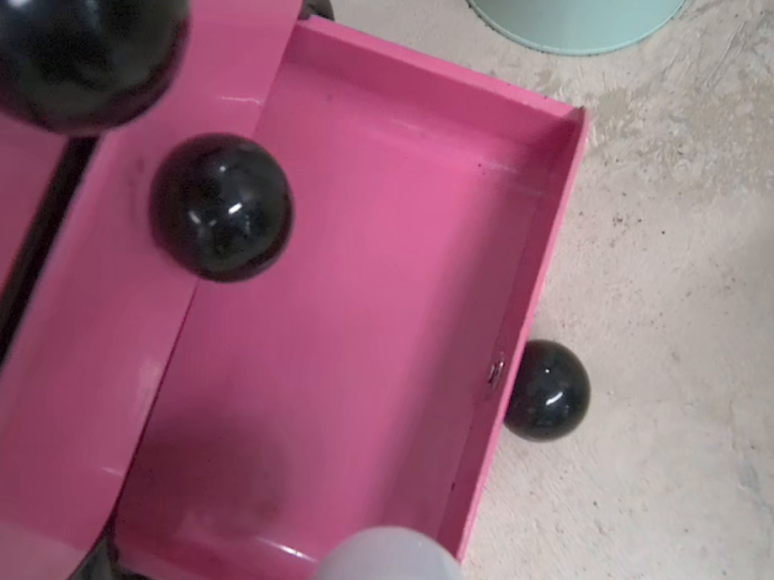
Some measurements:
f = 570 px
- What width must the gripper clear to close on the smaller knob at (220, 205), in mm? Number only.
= 28
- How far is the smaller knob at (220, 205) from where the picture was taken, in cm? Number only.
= 11.4
